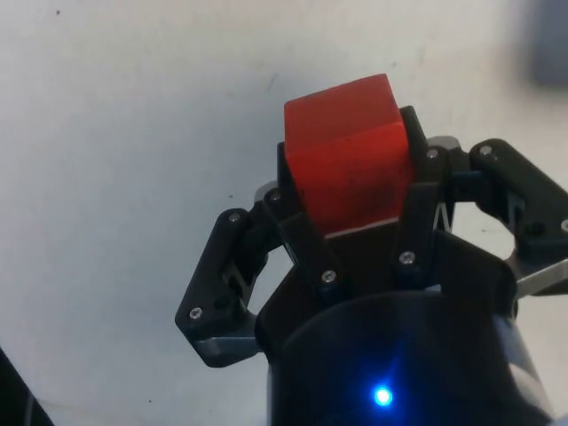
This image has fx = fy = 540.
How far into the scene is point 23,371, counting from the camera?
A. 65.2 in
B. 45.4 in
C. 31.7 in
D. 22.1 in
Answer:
D
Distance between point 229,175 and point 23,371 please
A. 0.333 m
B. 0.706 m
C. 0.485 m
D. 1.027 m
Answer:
A
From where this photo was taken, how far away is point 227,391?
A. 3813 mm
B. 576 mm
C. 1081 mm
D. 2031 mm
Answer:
B
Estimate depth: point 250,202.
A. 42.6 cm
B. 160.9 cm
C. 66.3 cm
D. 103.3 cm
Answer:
A
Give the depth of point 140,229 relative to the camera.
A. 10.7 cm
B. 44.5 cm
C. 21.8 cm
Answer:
B
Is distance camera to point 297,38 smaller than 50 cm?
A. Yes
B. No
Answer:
A
